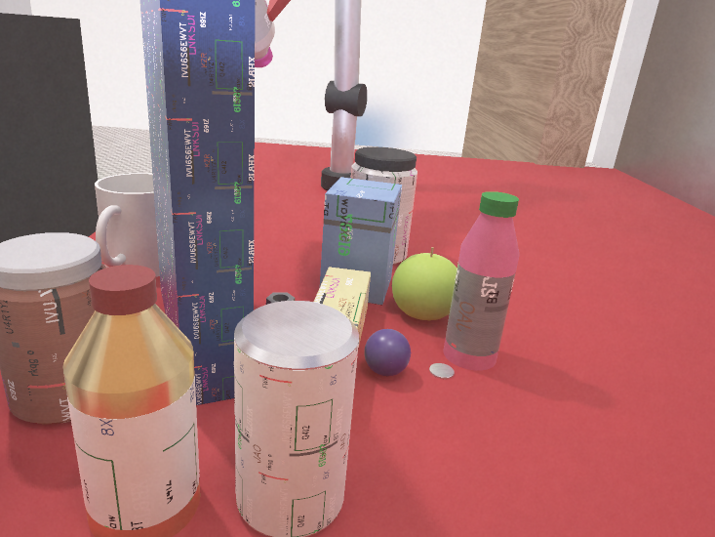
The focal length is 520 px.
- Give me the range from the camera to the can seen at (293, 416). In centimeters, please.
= 26.0
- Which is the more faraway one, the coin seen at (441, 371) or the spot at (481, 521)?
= coin seen at (441, 371)
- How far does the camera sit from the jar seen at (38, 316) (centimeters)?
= 32.5
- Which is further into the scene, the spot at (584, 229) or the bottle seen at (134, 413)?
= spot at (584, 229)
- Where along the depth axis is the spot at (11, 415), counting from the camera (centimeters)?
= 36.9
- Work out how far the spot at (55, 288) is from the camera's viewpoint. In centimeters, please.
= 32.7
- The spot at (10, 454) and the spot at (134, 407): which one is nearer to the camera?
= spot at (134, 407)
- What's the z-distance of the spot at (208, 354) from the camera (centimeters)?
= 38.1
